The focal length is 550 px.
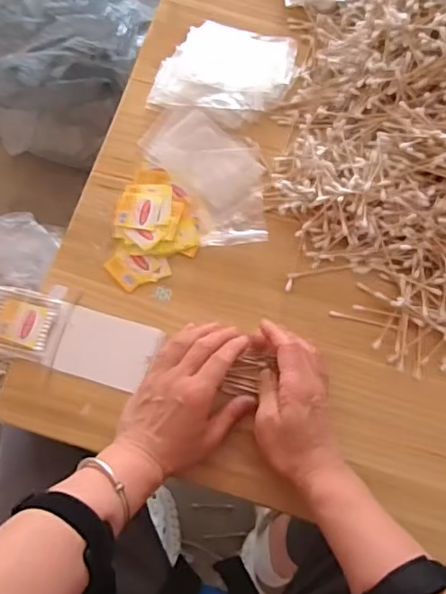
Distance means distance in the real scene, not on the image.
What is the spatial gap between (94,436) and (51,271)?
0.528 feet

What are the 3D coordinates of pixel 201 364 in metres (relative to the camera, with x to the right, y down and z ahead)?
(-0.019, 0.057, 0.474)

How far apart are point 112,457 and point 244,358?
14.5 centimetres

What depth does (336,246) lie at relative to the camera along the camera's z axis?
548 mm

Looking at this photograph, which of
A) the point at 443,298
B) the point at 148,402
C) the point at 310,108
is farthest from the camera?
the point at 310,108

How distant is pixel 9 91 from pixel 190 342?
68.3cm

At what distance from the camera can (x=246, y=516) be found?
93.1cm

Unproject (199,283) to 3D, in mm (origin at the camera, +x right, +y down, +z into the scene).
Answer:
(-23, -13, 531)

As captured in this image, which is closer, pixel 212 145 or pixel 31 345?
pixel 31 345

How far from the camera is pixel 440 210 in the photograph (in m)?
0.526

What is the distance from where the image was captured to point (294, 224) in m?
0.543

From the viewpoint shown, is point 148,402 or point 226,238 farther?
point 226,238

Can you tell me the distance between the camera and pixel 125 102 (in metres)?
0.580

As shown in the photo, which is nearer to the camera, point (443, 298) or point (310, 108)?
point (443, 298)

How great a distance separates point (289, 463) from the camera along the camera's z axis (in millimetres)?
430

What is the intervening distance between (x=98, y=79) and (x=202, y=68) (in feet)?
1.625

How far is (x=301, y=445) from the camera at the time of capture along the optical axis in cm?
43.1

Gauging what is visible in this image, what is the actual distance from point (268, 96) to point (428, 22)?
0.167 metres

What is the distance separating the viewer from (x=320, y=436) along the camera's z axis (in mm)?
437

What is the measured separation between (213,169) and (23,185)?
734 mm

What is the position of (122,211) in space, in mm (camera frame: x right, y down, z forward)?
(-101, -85, 544)

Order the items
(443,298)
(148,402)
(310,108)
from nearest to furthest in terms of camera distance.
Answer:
(148,402), (443,298), (310,108)

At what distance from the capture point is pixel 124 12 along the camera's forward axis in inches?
38.35
